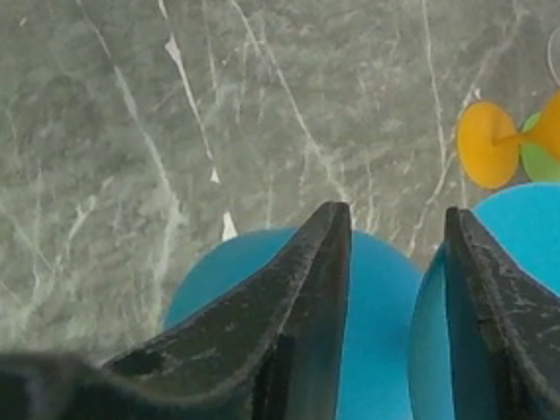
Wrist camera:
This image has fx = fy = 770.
- Tell me whether the spot at pixel (272,99) is closer to the camera than the spot at pixel (26,106).
- no
- Give me the range from the camera to the spot at pixel (142,22). Roughly is fine.
- about 48 cm
- Identify whichever of the spot at pixel (384,140) and the spot at pixel (61,173) lies farther from the camera.
- the spot at pixel (384,140)
